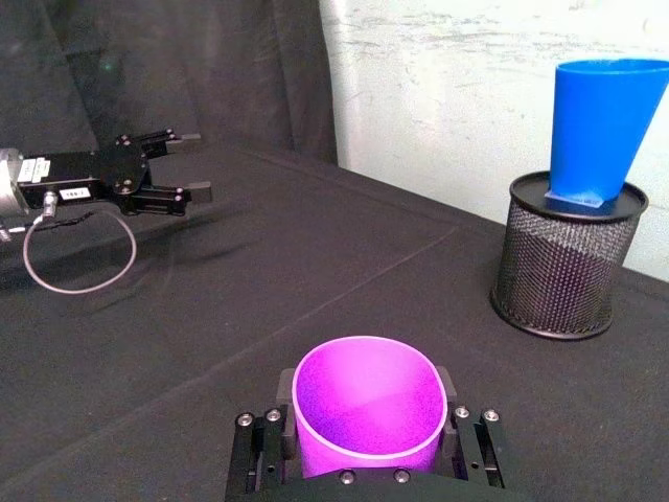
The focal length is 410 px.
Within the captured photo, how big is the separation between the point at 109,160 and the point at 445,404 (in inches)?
13.69

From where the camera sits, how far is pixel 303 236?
0.463m

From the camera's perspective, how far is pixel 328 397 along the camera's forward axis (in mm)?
165

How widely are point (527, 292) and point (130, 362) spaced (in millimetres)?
298

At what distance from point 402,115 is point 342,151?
0.821ft

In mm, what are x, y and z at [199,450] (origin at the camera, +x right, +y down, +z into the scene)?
(-80, 117, 242)

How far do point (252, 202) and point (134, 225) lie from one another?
6.00 inches

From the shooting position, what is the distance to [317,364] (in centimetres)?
15.9

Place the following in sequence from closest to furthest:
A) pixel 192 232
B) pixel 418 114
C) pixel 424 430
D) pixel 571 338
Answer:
1. pixel 424 430
2. pixel 571 338
3. pixel 192 232
4. pixel 418 114

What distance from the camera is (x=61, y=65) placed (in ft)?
2.155

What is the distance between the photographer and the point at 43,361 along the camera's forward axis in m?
0.318

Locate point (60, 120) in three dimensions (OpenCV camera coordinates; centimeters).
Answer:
(-45.3, -21.7, 67.5)

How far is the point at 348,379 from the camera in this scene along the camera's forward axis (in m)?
0.166

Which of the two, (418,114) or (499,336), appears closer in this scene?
(499,336)

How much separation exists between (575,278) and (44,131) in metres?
0.778

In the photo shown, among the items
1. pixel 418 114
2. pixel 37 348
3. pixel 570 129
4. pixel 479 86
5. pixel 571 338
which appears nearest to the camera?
pixel 570 129

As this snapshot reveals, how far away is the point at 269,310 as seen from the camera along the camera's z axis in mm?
352

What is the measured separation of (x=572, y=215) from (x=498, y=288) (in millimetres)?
97

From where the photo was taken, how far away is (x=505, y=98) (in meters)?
0.673

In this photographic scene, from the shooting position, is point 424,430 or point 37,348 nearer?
point 424,430

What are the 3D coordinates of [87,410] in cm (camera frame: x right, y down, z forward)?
(-16.5, 10.6, 27.3)

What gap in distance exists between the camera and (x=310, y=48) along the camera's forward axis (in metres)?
0.885

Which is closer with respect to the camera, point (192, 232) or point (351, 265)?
point (351, 265)
